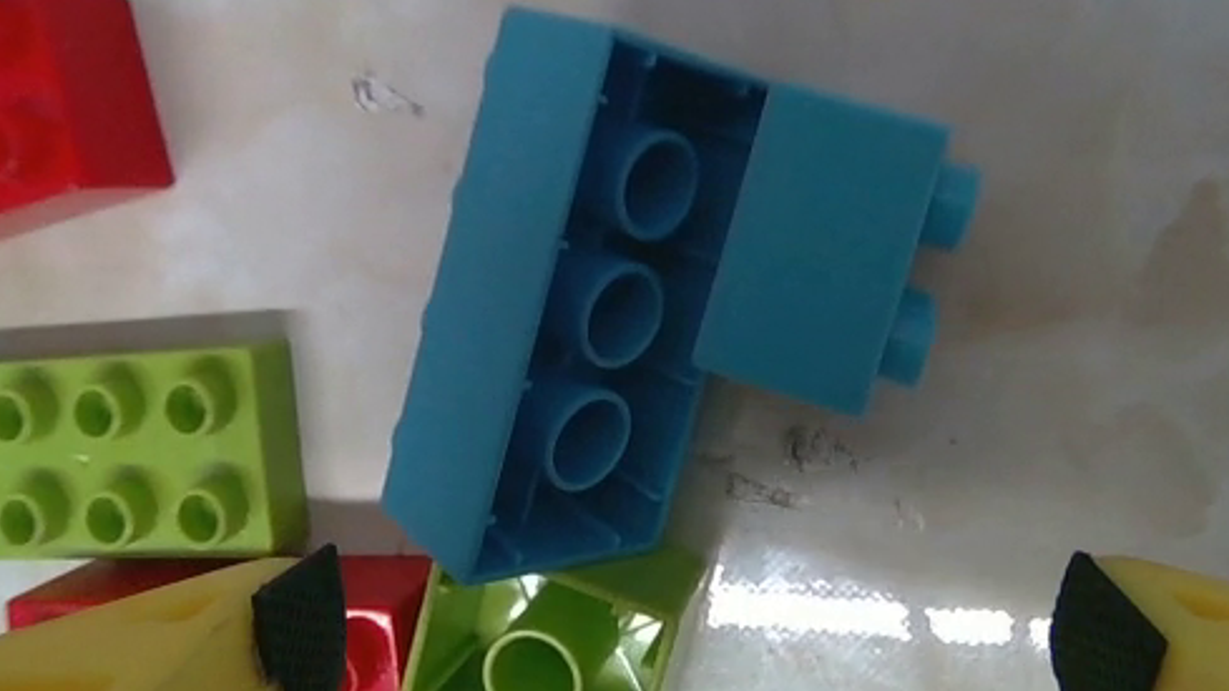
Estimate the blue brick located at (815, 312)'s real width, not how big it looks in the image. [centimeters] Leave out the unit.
1.9
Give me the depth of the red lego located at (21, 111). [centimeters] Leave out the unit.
14.2
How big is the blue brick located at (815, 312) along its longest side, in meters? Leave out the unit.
0.031
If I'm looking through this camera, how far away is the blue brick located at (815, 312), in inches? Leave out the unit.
4.1
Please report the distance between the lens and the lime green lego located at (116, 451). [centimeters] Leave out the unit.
15.0
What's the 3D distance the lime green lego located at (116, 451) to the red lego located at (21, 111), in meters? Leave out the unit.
0.052
